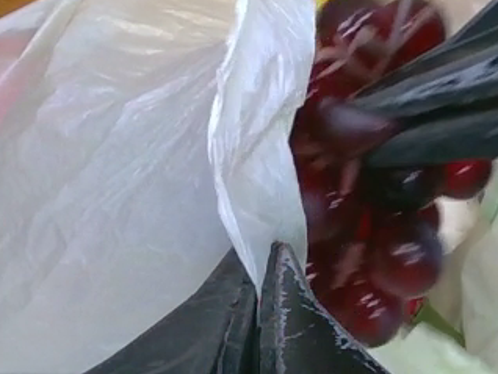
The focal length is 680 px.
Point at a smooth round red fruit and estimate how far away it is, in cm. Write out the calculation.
Pixel: (404, 244)
Edge pixels: (405, 216), (405, 298)
Apparent span = 298 - 216 = 82 px
Real span: about 2.0 cm
Depth = focal length * real span / apparent span = 680 * 2.0 / 82 = 16.6 cm
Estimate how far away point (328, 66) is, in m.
0.151
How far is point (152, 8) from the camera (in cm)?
25.5
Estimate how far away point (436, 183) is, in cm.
15.6
